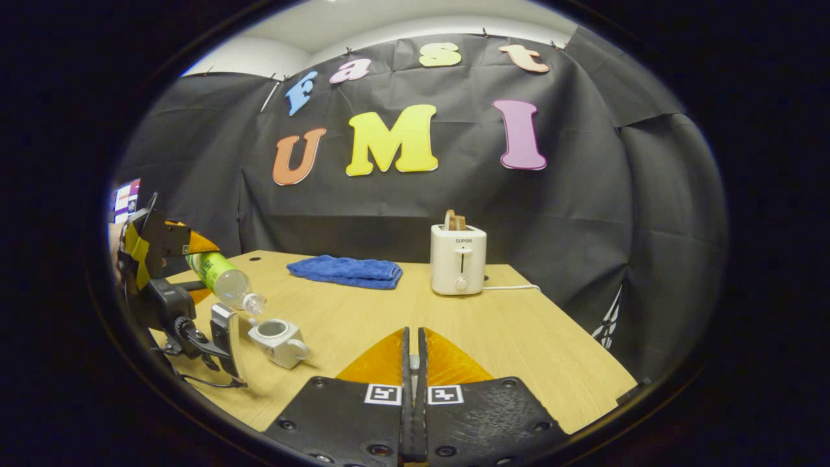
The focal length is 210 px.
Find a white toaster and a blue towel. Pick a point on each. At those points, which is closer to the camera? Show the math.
White toaster: pixel (459, 245), depth ≈ 43.5 cm
Blue towel: pixel (358, 273), depth ≈ 53.9 cm
Depths: 43.5 < 53.9
Closer: white toaster
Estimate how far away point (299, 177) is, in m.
0.76
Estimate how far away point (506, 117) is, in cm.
51.4
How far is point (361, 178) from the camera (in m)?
0.70
